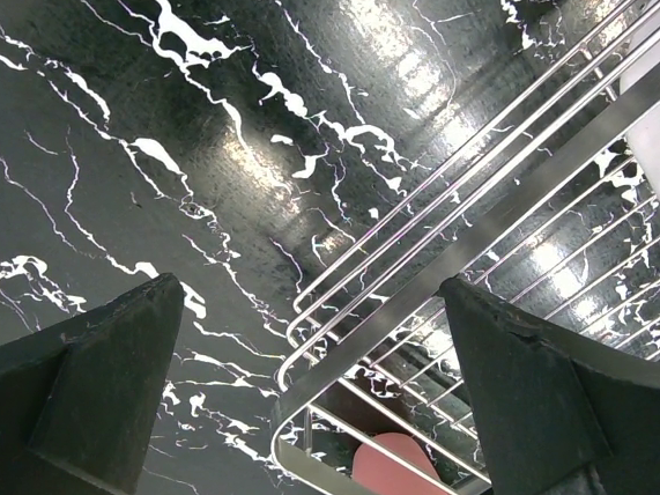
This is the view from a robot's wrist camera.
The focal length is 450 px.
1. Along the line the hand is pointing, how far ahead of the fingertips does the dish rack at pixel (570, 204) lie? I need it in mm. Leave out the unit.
106
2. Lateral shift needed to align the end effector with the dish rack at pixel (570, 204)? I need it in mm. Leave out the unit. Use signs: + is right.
153
